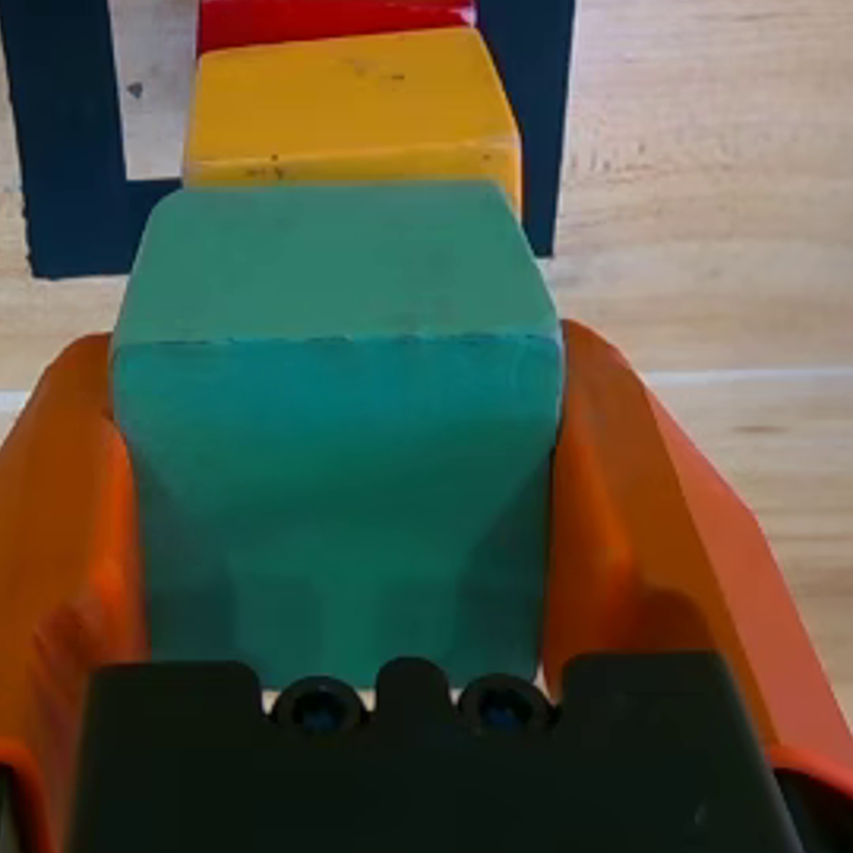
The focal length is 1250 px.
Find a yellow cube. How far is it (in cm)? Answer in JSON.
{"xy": [412, 102], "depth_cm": 15.2}
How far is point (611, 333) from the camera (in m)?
0.25
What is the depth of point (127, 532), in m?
0.11
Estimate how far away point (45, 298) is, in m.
0.25
